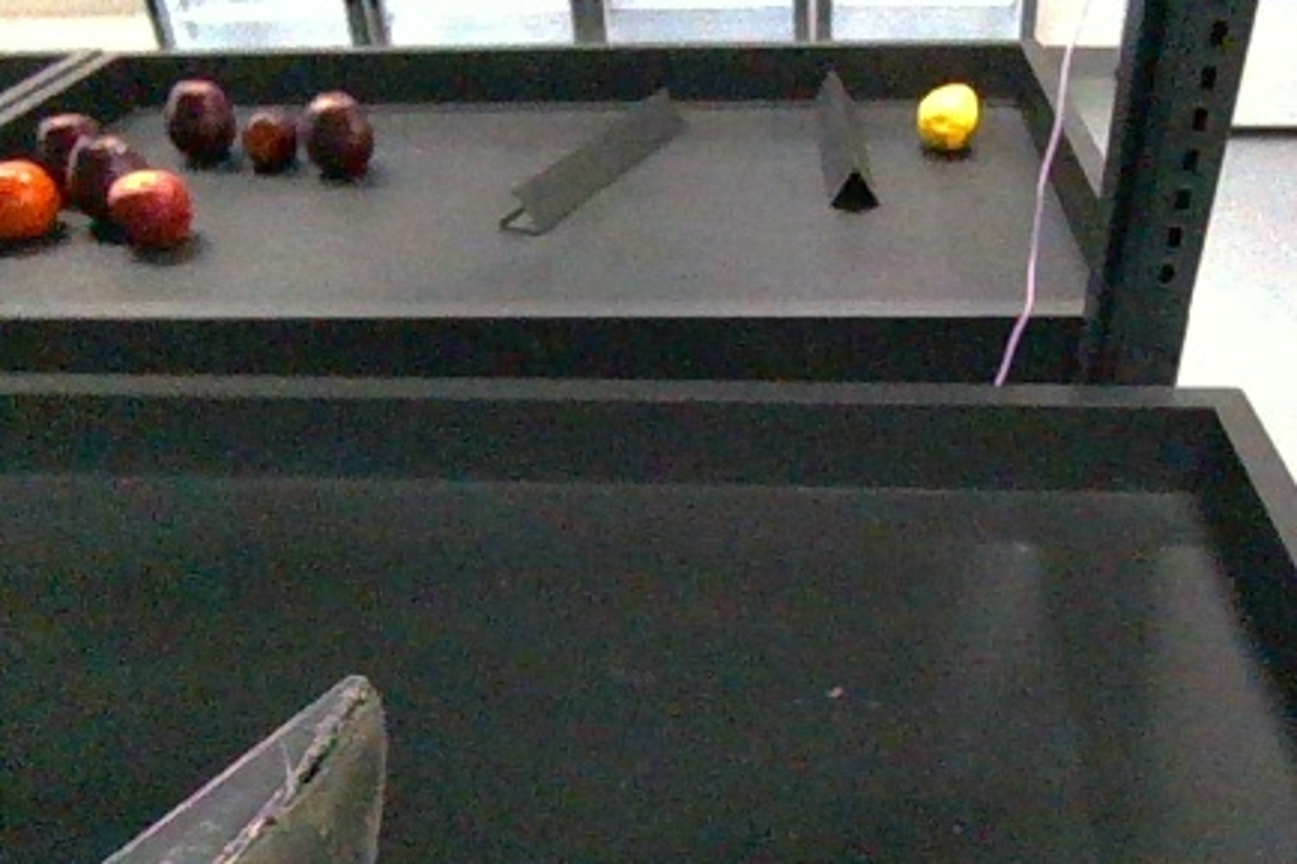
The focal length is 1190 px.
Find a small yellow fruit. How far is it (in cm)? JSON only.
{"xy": [948, 112], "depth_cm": 133.8}
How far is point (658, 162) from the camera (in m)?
1.33
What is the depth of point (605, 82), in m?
1.50
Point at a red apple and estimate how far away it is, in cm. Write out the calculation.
Location: (153, 210)
Opposite edges: (109, 209), (192, 209)
Size in pixels = 192 − 109 = 83 px
Real size ≈ 7.6 cm
Distance = focal length × real size ÷ size in pixels = 1190 × 7.6 ÷ 83 = 109.0 cm
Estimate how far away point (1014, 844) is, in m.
0.57
